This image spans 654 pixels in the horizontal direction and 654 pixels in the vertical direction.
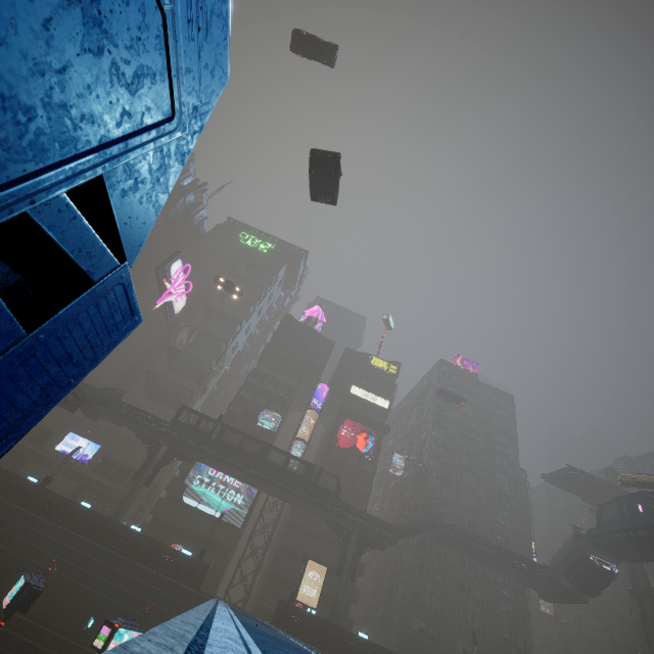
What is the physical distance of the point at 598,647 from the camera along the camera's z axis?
6250 centimetres

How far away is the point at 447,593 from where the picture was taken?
4519 centimetres

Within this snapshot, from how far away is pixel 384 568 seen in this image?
49.9m

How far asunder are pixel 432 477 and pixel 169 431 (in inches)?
1601

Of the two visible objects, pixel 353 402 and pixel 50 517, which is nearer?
pixel 50 517

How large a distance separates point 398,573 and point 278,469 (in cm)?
2614

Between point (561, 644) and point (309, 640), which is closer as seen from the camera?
point (309, 640)

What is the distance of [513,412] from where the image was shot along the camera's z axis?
67938 millimetres

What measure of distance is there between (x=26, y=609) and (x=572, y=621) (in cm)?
9804

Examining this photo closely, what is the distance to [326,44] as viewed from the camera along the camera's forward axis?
29.0 meters

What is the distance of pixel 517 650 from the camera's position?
137ft

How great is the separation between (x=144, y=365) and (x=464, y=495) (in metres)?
58.9

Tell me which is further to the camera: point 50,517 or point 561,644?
point 561,644

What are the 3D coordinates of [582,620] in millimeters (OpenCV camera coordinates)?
(53084, 60925, 67812)

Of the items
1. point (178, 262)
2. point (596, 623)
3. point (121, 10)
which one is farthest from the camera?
point (596, 623)

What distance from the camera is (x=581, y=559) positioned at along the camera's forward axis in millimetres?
36969

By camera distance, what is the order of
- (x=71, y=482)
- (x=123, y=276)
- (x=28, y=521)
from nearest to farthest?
(x=123, y=276) < (x=28, y=521) < (x=71, y=482)

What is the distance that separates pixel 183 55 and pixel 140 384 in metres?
64.5

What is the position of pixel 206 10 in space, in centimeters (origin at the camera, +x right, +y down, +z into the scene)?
(-46, -121, 125)

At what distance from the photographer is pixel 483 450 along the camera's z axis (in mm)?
60625

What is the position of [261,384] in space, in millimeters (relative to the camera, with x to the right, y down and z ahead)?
(-11206, 9816, 55594)

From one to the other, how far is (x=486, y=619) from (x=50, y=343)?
2477 inches

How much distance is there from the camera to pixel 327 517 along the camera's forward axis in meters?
40.5
